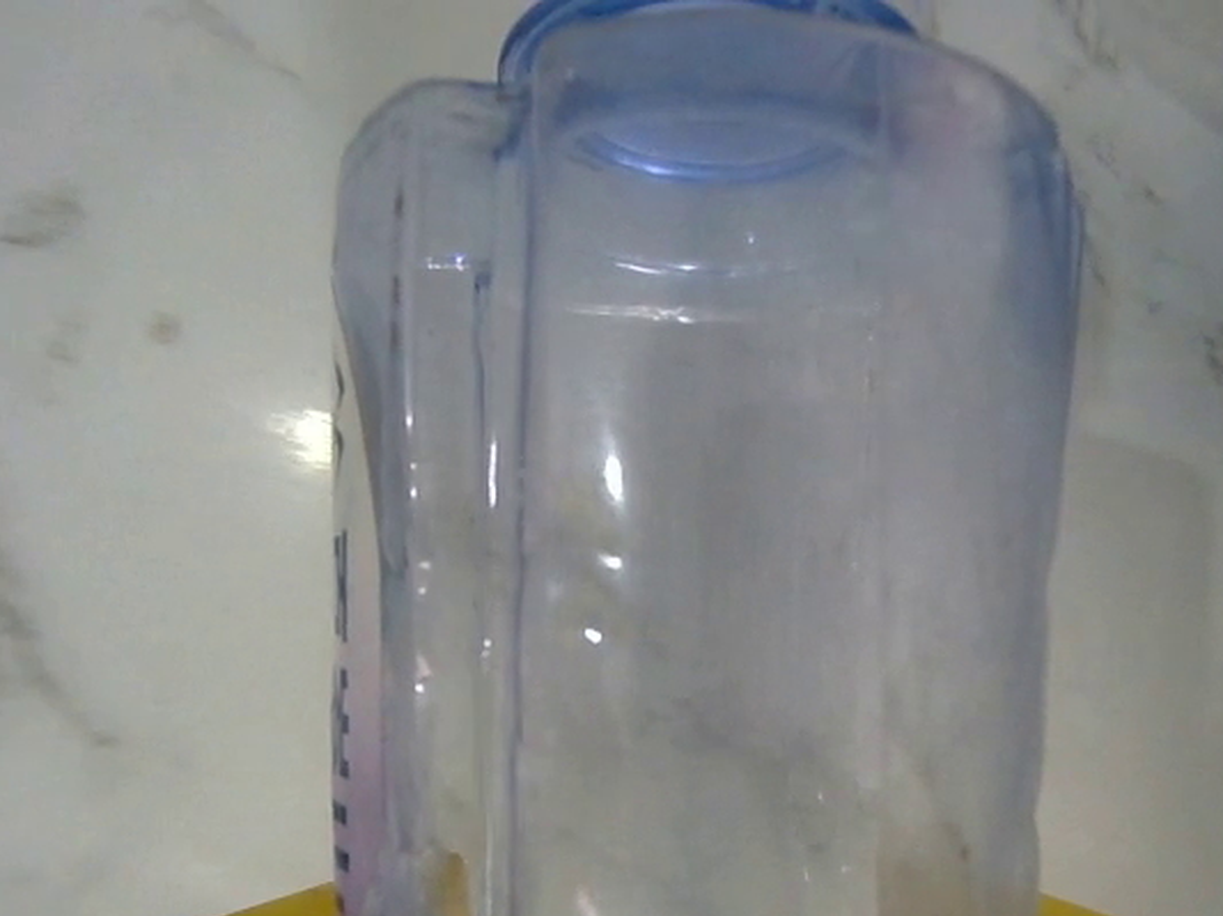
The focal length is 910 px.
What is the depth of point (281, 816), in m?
0.124
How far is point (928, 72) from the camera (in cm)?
12.0
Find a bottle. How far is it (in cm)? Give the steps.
Pixel: (707, 292)
Opposite edges: (349, 550), (1052, 550)
Span in the image = 1052 - 349 = 703 px
True span: about 9.3 cm
Distance = focal length * true span / span in the image = 910 * 9.3 / 703 = 12.0 cm
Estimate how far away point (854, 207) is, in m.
0.121
